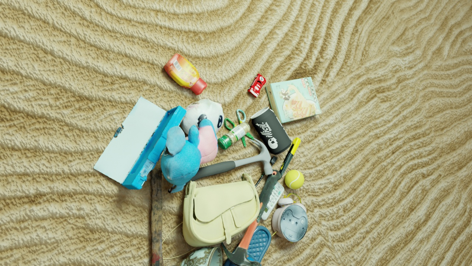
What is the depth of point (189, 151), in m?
0.842
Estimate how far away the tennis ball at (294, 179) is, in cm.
114.0
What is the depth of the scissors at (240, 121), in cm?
110.4
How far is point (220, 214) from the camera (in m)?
0.906
